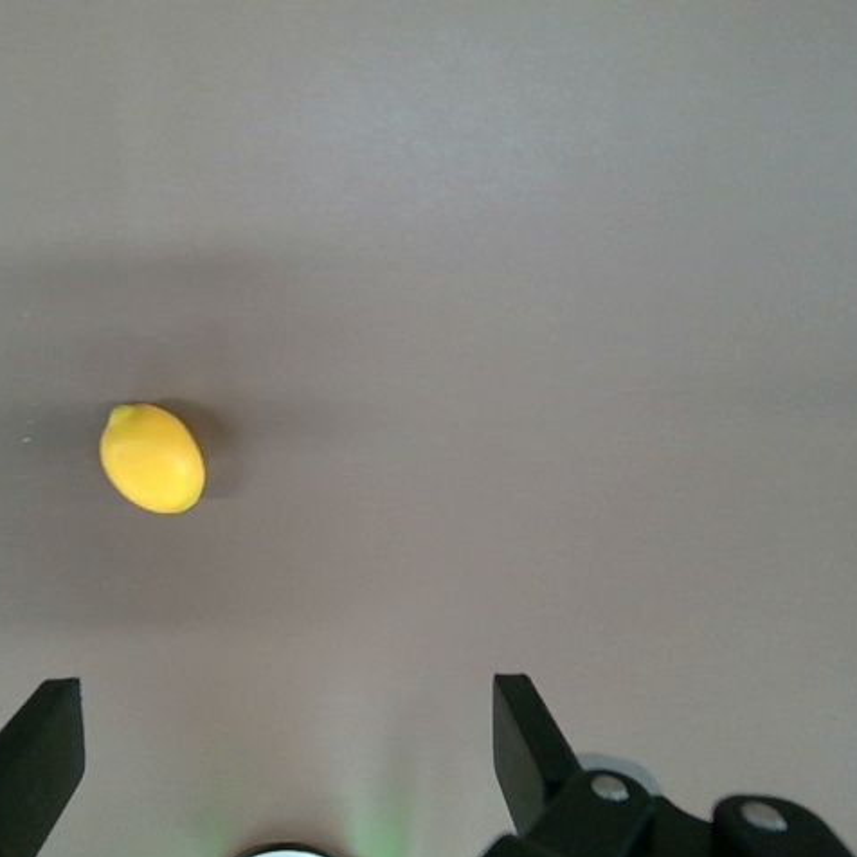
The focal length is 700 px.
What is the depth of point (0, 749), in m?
0.119
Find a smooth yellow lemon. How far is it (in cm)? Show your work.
Position in the image: (152, 458)
Edge pixels: (152, 405), (152, 510)
Size in the image = 510 - 405 = 105 px
Actual size ≈ 7.6 cm
Depth = focal length * actual size / size in the image = 700 * 7.6 / 105 = 50.7 cm
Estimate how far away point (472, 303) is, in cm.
51.3
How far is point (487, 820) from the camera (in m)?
0.678
